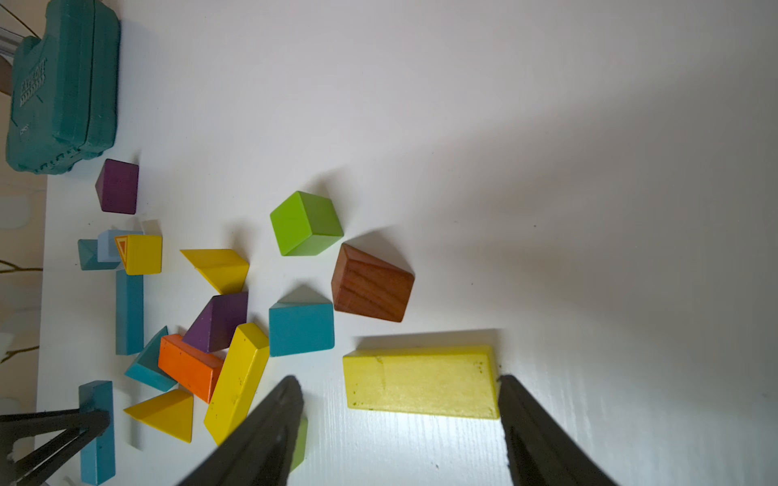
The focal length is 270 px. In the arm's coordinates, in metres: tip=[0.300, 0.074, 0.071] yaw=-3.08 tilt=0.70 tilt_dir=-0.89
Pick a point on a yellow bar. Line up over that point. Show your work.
Yellow bar: pixel (421, 391)
Where the gripper would land: (440, 350)
Gap right in the image: about -0.009 m
Gap up in the image: about -0.020 m
Image right, in the arm's axes = (cos(yaw), sin(yaw)) = (cos(-3.08), sin(-3.08)) = (-0.998, -0.062)
Image up, in the arm's axes = (-sin(yaw), cos(yaw)) = (0.062, -0.998)
Move = gap right * image right + gap up * image up = -0.009 * (-0.998, -0.062) + (-0.020) * (0.062, -0.998) = (0.008, 0.021) m
Goal = tip + move = (0.300, 0.074) + (0.008, 0.021) = (0.308, 0.095) m
Distance to move = sqrt(0.008^2 + 0.021^2) = 0.022 m
Lined up to begin with (within 0.02 m)? 0.022 >= 0.02, so no
